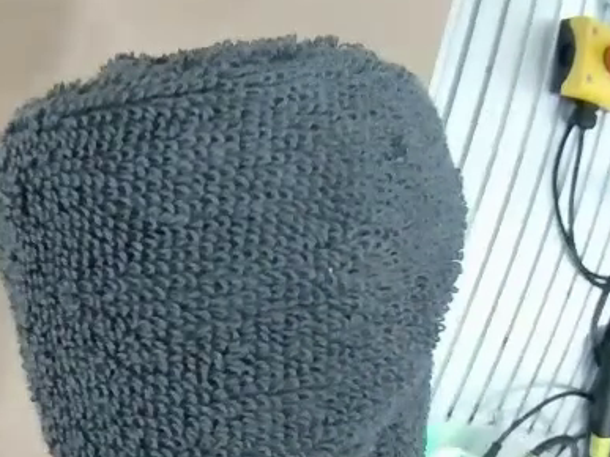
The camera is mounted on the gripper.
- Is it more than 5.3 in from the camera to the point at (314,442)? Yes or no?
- No
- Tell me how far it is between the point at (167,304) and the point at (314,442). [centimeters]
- 3.0 cm
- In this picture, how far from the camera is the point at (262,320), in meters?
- 0.076 m
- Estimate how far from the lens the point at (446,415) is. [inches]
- 22.1 in
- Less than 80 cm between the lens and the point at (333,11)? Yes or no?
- Yes
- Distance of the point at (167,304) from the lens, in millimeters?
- 73 mm
